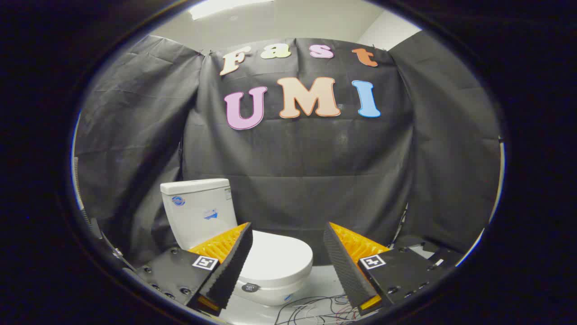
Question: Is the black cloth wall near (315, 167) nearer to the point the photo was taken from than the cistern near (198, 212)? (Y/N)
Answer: N

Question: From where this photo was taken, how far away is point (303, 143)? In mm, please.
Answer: 797 mm

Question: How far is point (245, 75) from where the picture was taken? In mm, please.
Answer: 773 mm

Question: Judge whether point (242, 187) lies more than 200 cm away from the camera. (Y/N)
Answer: N

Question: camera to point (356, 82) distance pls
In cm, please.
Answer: 71.9 cm

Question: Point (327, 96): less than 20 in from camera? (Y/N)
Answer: N

